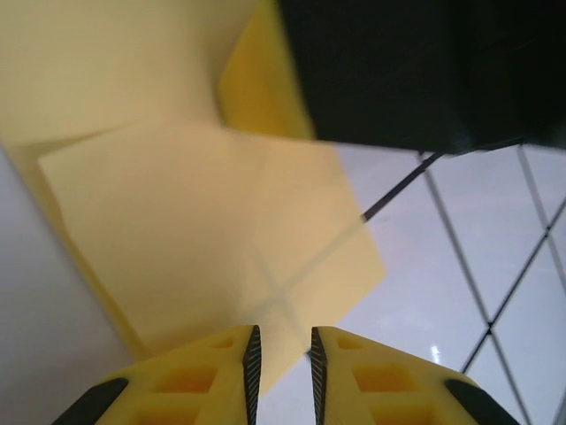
Would you say the spot at (473, 204) or the spot at (137, 329) is farther from the camera?
spot at (473, 204)
Can you tell how far the spot at (455, 188) is from the camera? (Unit: centimetres) Number only.
18
Estimate how far from the lens the spot at (156, 268) is. (Unit: centimetres) Number only.
10
In this photo, does the spot at (111, 76) lie less than 5 cm from the point the shot was taken from? Answer yes or no.
No
From this vantage point, how far off is the spot at (214, 147)? (Unit: centimetres) Number only.
11
Determine whether the spot at (159, 201) is positioned at a distance of less than 20 cm from the camera. Answer yes or no.
Yes
